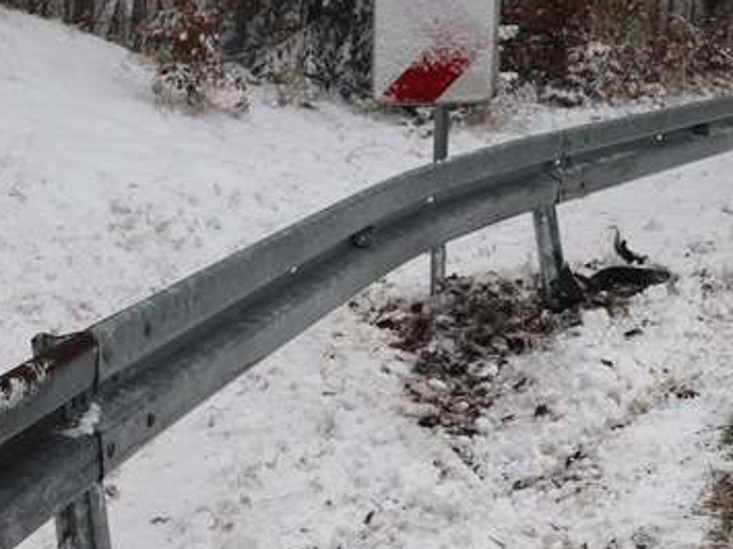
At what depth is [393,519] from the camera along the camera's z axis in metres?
4.52

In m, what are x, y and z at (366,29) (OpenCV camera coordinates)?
(0.01, -2.91, 13.88)

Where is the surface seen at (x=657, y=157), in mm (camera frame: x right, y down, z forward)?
(2001, -805, 7804)

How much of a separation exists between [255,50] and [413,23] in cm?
821

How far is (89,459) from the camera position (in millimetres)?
3265

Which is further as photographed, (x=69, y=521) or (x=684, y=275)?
(x=684, y=275)

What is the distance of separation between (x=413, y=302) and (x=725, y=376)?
2.11 m

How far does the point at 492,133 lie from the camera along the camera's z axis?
1304 centimetres

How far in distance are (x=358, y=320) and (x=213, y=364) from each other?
2.91 metres

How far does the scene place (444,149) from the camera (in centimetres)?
661

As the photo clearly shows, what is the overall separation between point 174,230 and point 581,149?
10.1 ft

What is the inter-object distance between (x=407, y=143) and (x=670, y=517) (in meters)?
8.52

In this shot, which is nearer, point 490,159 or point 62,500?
point 62,500

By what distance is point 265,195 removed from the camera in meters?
9.70

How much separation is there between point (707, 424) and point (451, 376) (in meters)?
1.49

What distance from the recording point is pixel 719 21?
1726 centimetres

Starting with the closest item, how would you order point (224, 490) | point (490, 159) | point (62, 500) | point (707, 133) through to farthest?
point (62, 500) < point (224, 490) < point (490, 159) < point (707, 133)

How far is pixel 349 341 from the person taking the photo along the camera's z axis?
21.3ft

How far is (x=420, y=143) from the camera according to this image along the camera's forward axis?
41.0 ft

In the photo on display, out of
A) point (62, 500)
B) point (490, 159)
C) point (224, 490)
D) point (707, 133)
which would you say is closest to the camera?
point (62, 500)

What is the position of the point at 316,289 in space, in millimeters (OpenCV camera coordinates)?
(-200, 64, 4838)

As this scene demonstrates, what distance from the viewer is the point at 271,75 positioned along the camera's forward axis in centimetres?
1398
